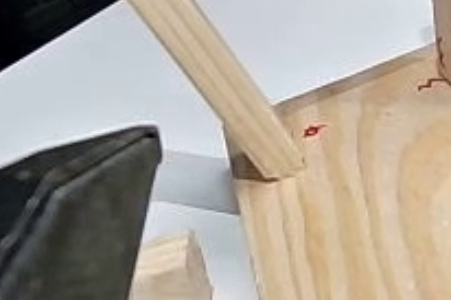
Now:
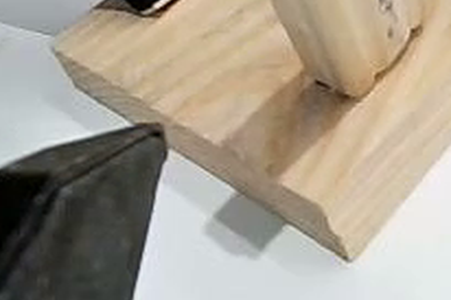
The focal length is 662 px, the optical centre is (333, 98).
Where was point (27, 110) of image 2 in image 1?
out of view
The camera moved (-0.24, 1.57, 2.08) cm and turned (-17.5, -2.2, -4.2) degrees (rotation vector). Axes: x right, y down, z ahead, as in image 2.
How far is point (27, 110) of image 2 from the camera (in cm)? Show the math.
In image 1: out of view, so can't triangulate
Depth by eye ≈ 25.7 cm
